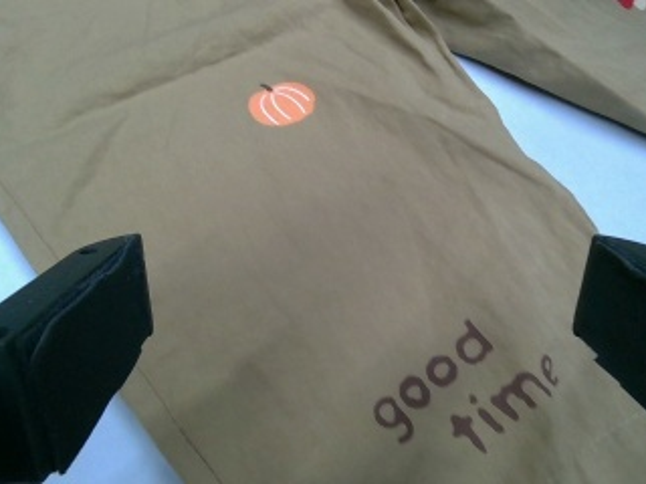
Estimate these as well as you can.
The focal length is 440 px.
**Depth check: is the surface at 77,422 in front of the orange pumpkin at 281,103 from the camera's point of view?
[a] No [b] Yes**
b

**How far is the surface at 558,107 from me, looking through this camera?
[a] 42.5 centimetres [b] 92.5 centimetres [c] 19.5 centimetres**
c

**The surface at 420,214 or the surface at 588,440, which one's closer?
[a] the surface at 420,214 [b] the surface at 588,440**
b

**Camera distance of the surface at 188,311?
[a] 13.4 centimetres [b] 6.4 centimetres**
a

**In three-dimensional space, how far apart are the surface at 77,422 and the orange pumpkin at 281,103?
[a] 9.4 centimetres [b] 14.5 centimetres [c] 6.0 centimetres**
b

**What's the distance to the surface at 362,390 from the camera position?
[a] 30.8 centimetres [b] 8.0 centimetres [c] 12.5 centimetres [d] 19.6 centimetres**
c

